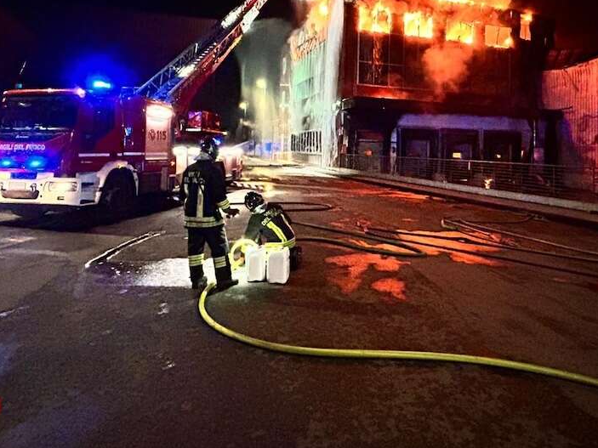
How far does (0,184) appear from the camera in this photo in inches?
392

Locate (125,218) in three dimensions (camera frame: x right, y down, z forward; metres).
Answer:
(-3.85, -0.12, 11.35)

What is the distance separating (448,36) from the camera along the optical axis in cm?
3166

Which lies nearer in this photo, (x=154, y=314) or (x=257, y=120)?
(x=154, y=314)

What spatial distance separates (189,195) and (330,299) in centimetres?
191

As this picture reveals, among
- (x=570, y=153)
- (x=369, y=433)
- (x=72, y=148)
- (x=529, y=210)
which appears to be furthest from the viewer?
(x=570, y=153)

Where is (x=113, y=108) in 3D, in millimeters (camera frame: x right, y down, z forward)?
(-3934, -2478, 10851)

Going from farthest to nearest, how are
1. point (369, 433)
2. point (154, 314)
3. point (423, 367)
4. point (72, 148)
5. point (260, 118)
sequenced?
point (260, 118), point (72, 148), point (154, 314), point (423, 367), point (369, 433)

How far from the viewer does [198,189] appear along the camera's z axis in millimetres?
5493

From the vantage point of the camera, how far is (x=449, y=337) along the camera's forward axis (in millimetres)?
4124

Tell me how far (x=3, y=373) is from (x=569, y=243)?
344 inches

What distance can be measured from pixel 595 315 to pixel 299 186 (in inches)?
626

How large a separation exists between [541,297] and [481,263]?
1782 millimetres

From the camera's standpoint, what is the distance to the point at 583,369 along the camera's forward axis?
347 centimetres

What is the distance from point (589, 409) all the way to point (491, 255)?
197 inches

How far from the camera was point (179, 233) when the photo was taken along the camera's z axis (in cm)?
947

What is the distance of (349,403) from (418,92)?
30.8 m

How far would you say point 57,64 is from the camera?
27388 mm

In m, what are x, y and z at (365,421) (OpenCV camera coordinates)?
(0.38, 1.12, 2.80)

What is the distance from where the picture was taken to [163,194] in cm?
1528

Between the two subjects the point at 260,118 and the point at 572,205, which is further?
the point at 260,118

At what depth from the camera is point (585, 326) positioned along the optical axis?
443cm

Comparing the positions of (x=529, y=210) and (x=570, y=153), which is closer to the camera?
(x=529, y=210)
